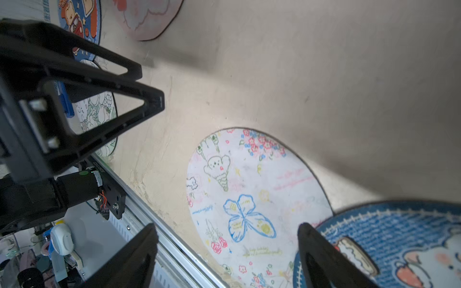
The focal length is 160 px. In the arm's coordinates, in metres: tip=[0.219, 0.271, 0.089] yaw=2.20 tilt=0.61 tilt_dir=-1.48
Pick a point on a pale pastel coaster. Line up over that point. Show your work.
Pale pastel coaster: pixel (255, 192)
Going straight down, the gripper lands at: (269, 185)
Error right in the picture ≈ -0.015 m
Error up in the picture ≈ -0.011 m
Picture right, in the arm's axes = (cos(yaw), sin(yaw)) = (cos(2.20), sin(2.20)) = (-0.589, 0.808)
Picture up, in the arm's axes = (-sin(yaw), cos(yaw)) = (-0.808, -0.589)
Move = error right × picture right + error up × picture up = -0.015 × (-0.589, 0.808) + (-0.011) × (-0.808, -0.589) = (0.018, -0.006) m
New position = tip + move = (0.219, 0.271) + (0.018, -0.006) = (0.237, 0.265) m
Distance to move = √(0.018² + (-0.006)²) = 0.019 m
Lined up to begin with (within 0.02 m)? 0.019 < 0.02, so yes
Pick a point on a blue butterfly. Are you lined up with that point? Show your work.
Blue butterfly: pixel (245, 218)
Going straight down, the gripper lands at: (269, 185)
Error right in the picture ≈ -0.025 m
Error up in the picture ≈ -0.043 m
Picture right, in the arm's axes = (cos(yaw), sin(yaw)) = (cos(2.20), sin(2.20)) = (-0.589, 0.808)
Picture up, in the arm's axes = (-sin(yaw), cos(yaw)) = (-0.808, -0.589)
Move = error right × picture right + error up × picture up = -0.025 × (-0.589, 0.808) + (-0.043) × (-0.808, -0.589) = (0.049, 0.005) m
New position = tip + move = (0.219, 0.271) + (0.049, 0.005) = (0.268, 0.276) m
Distance to move = √(0.049² + 0.005²) = 0.049 m
Lined up (within 0.02 m)? 0.049 ≥ 0.02, so no
